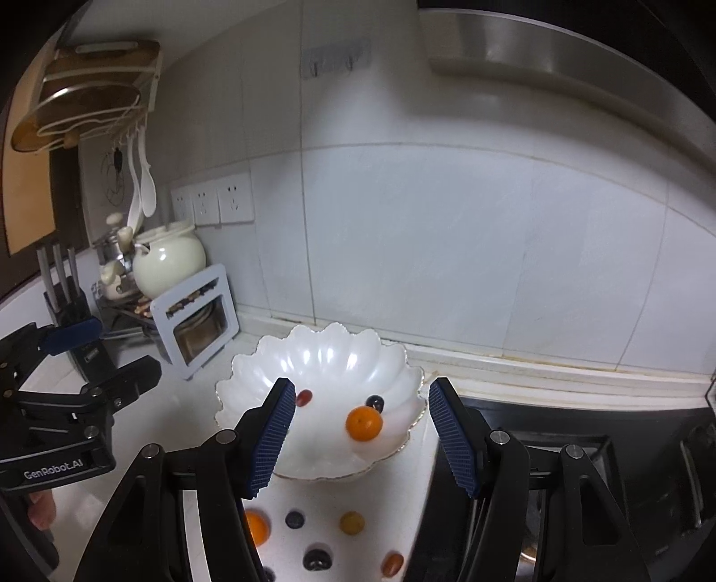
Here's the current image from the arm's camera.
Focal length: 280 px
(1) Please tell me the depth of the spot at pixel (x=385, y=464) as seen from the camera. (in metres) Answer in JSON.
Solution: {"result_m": 0.311}
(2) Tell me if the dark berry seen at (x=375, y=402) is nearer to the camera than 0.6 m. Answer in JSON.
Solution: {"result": true}
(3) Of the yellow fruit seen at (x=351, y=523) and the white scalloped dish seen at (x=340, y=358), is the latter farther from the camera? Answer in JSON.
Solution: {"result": true}
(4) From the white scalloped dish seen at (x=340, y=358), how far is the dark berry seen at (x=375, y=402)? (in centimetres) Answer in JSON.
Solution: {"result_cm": 11.4}
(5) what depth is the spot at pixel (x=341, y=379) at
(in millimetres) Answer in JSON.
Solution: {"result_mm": 440}
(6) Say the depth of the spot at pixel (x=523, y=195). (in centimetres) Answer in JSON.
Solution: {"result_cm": 29.8}
